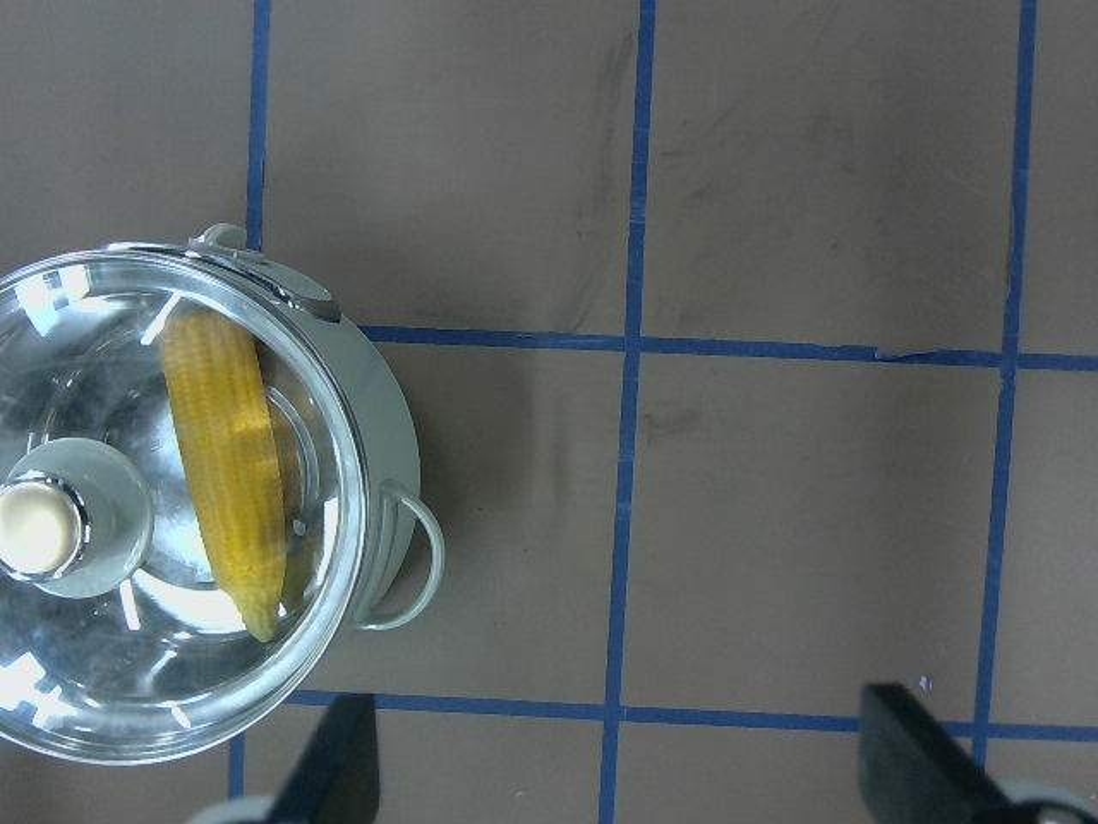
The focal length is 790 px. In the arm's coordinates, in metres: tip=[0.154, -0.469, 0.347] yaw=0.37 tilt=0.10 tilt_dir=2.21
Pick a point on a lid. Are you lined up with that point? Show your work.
Lid: pixel (103, 670)
Where the gripper would land: (589, 505)
Gap right in the image ≈ -0.260 m
Gap up in the image ≈ -0.072 m
Image right, in the arm's axes = (cos(yaw), sin(yaw)) = (cos(0.37), sin(0.37)) = (0.932, 0.362)
Image up, in the arm's axes = (-sin(yaw), cos(yaw)) = (-0.362, 0.932)
Move = gap right × image right + gap up × image up = -0.260 × (0.932, 0.362) + (-0.072) × (-0.362, 0.932) = (-0.216, -0.161) m
New position = tip + move = (0.154, -0.469) + (-0.216, -0.161) = (-0.062, -0.630) m
Distance to move = √((-0.216)² + (-0.161)²) = 0.269 m
Lined up (within 0.02 m)? 0.269 ≥ 0.02, so no
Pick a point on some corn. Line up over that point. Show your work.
Corn: pixel (230, 464)
Where the gripper would land: (589, 505)
Gap right in the image ≈ -0.189 m
Gap up in the image ≈ 0.036 m
Image right, in the arm's axes = (cos(yaw), sin(yaw)) = (cos(0.37), sin(0.37)) = (0.932, 0.362)
Image up, in the arm's axes = (-sin(yaw), cos(yaw)) = (-0.362, 0.932)
Move = gap right × image right + gap up × image up = -0.189 × (0.932, 0.362) + 0.036 × (-0.362, 0.932) = (-0.189, -0.035) m
New position = tip + move = (0.154, -0.469) + (-0.189, -0.035) = (-0.035, -0.504) m
Distance to move = √((-0.189)² + (-0.035)²) = 0.192 m
Already lined up (within 0.02 m)? 0.192 ≥ 0.02, so no
